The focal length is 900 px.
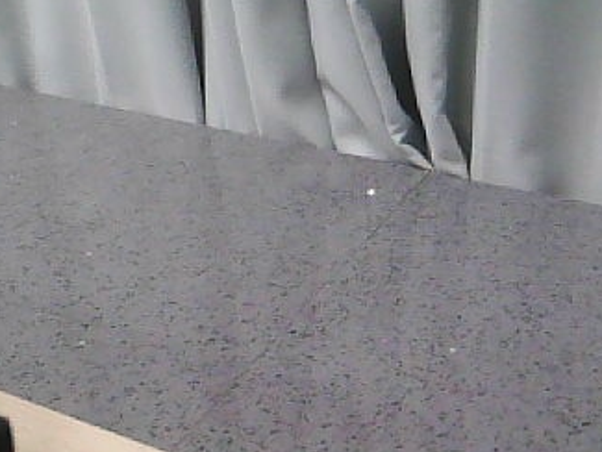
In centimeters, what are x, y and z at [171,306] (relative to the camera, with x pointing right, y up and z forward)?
(-7.5, -4.7, 52.9)

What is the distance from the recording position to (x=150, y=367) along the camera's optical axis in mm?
481

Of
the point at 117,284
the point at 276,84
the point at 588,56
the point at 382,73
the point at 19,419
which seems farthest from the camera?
the point at 276,84

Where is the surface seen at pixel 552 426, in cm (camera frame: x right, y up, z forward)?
(11.9, -9.5, 42.6)

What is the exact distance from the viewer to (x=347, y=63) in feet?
2.122

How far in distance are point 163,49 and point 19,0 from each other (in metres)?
0.169

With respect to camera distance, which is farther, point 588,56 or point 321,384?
point 588,56

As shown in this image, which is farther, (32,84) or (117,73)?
(32,84)

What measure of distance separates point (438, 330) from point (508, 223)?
12.8 cm

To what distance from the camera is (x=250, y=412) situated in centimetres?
44.6

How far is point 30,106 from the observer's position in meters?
0.804

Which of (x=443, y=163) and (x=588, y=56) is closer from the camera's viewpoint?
(x=588, y=56)

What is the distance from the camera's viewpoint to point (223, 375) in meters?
0.473

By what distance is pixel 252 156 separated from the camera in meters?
0.697

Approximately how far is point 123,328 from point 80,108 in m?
0.338

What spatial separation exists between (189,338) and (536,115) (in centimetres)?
27.8

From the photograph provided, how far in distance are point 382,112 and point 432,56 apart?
6.1cm

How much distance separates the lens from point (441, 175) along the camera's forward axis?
65.4 cm

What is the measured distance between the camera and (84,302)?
537mm

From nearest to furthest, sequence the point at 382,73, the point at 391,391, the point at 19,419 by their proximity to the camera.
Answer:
the point at 19,419 → the point at 391,391 → the point at 382,73

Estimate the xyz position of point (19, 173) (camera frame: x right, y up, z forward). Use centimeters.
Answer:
(-21.2, 4.0, 69.1)

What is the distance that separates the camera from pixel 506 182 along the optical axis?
2.080ft

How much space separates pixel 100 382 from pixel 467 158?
0.312 meters
